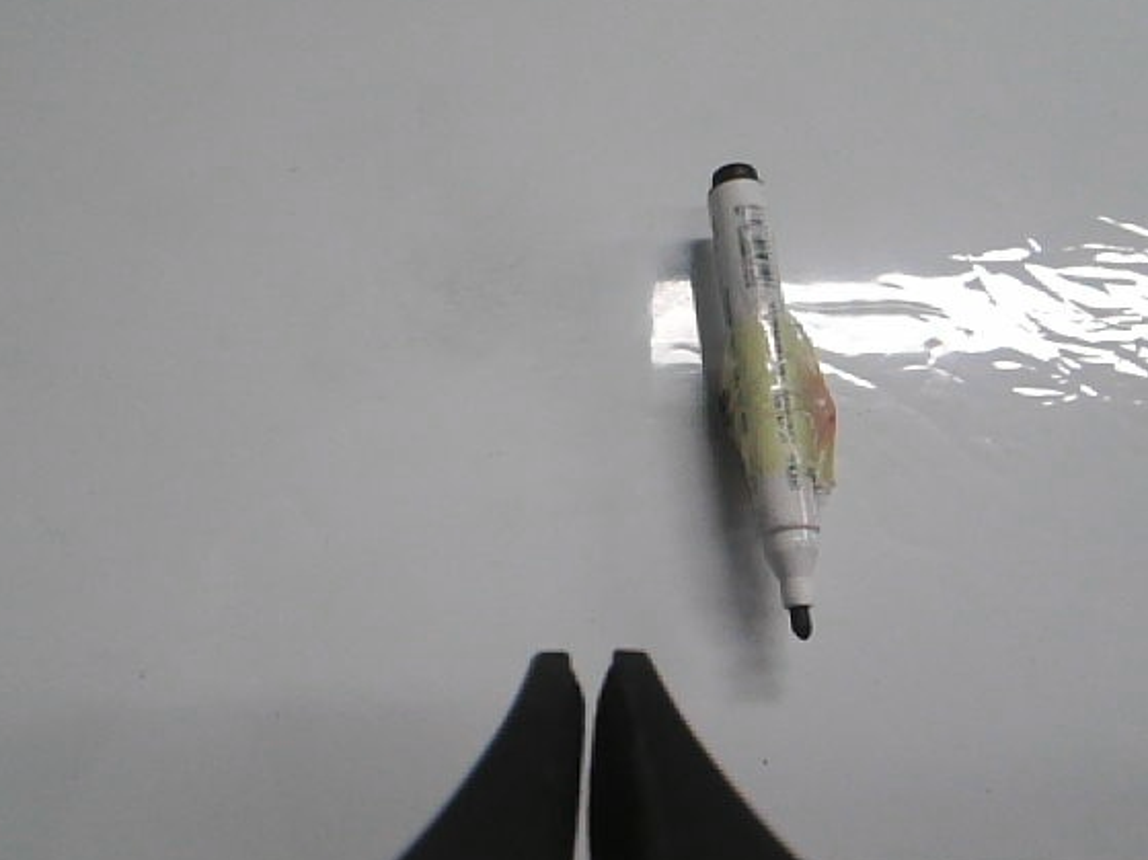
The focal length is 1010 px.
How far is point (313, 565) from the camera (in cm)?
26.1
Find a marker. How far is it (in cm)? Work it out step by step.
Location: (777, 397)
Edges: (726, 413), (827, 383)
Apparent span = sqrt((827 - 726)**2 + (413 - 383)**2) = 105 px
True span ~ 2.7 cm
Depth = focal length * true span / apparent span = 1010 * 2.7 / 105 = 26.0 cm
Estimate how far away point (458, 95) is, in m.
0.312
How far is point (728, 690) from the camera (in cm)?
25.2
